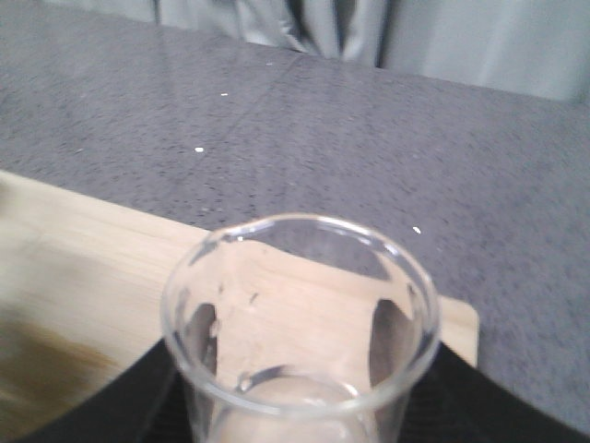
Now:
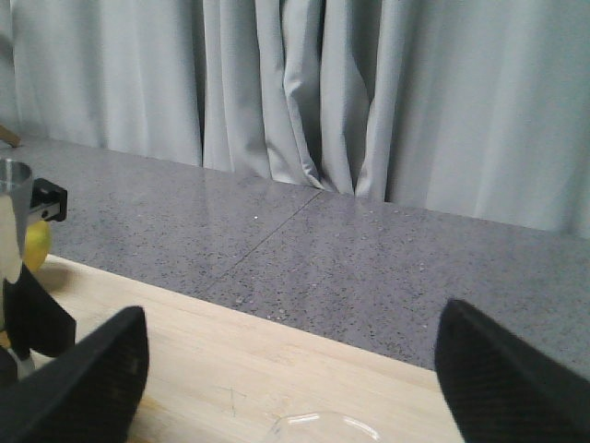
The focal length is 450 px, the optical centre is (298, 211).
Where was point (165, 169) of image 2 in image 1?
[113, 29]
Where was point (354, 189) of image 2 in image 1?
[341, 52]
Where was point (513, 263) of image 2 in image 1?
[518, 144]
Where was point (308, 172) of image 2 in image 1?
[287, 30]
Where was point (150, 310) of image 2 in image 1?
[94, 233]
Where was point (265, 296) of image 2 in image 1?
[235, 202]
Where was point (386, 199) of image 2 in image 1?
[378, 65]
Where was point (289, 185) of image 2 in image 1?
[264, 48]
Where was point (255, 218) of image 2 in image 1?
[224, 95]
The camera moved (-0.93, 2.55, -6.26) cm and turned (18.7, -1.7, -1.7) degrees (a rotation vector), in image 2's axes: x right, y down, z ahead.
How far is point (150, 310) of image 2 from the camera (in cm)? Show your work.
In image 1: (94, 233)
Lens distortion: small
Without the rotation = (94, 233) rotated by (-18.7, 1.7, 1.7) degrees = (93, 380)
Parallax in y = 380 - 310 = 70 px
Pixels from centre = 380 - 211 = 169 px
Depth = (focal length * move down - pixels from centre * move ahead) / parallax = (450 * 2.55 - 169 * (-6.26)) / 70 = (1147.5 - (-1057.94)) / 70 = 2205.44 / 70 = 31.5 cm
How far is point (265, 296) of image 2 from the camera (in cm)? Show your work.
In image 1: (235, 202)
Lens distortion: small
Without the rotation = (235, 202) rotated by (-18.7, 1.7, 1.7) degrees = (244, 351)
Parallax in y = 351 - 296 = 55 px
Pixels from centre = 351 - 211 = 140 px
Depth = (focal length * move down - pixels from centre * move ahead) / parallax = (450 * 2.55 - 140 * (-6.26)) / 55 = (1147.5 - (-876.4)) / 55 = 2023.9 / 55 = 36.8 cm
